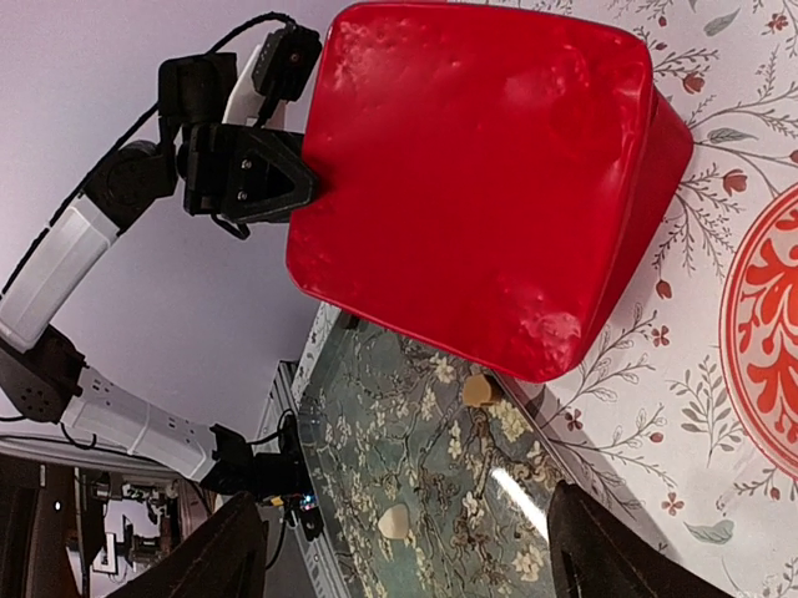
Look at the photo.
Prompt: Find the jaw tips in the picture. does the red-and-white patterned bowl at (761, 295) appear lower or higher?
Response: The red-and-white patterned bowl at (761, 295) is higher in the picture.

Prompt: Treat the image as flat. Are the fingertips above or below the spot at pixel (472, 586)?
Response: In the image, the fingertips are above the spot at pixel (472, 586).

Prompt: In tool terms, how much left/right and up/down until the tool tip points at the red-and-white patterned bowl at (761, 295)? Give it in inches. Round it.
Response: 6 in right and 1 in up to line up with the red-and-white patterned bowl.

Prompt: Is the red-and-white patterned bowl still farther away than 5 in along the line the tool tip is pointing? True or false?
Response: false

